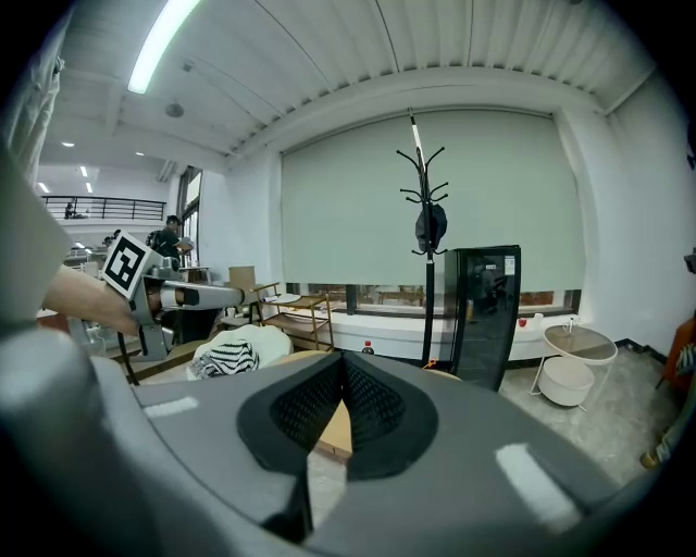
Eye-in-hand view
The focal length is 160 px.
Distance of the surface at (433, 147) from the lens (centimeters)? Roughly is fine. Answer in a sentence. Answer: Seen from the camera, the surface at (433, 147) lies at a depth of 117cm.
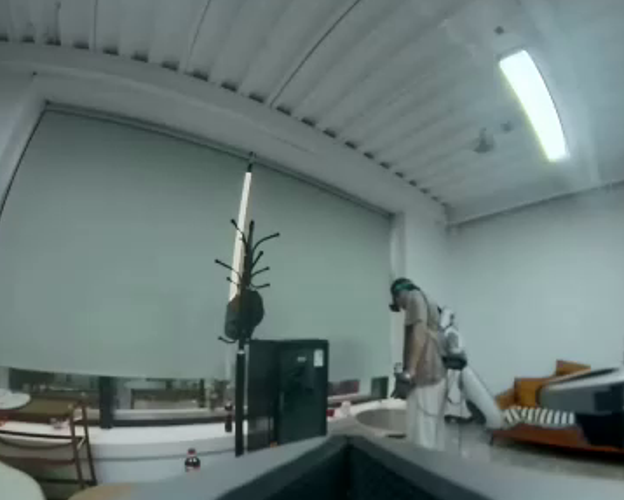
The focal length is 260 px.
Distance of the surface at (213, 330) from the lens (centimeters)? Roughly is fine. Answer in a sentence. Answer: Seen from the camera, the surface at (213, 330) lies at a depth of 172cm.
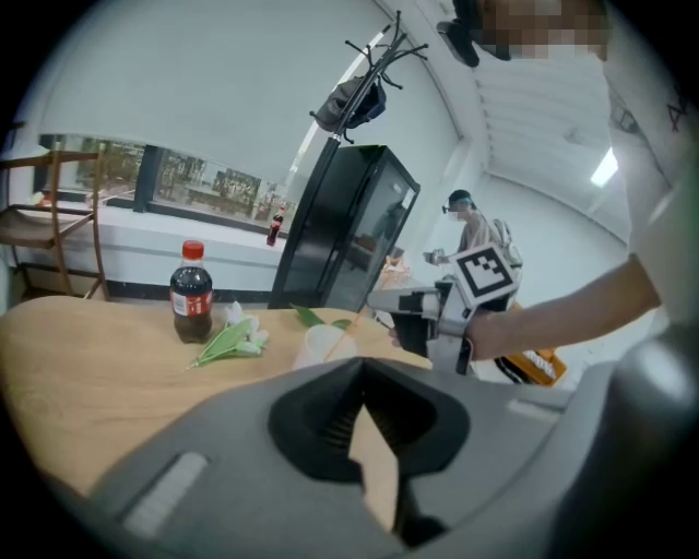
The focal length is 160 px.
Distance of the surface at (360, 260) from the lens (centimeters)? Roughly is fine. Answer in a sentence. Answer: Seen from the camera, the surface at (360, 260) lies at a depth of 79cm.
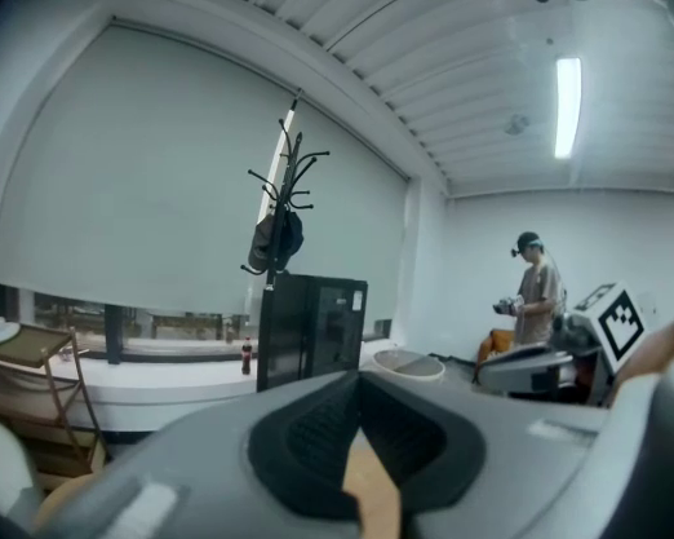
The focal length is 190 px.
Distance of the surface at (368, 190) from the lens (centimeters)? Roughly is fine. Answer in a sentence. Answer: Seen from the camera, the surface at (368, 190) lies at a depth of 183cm.
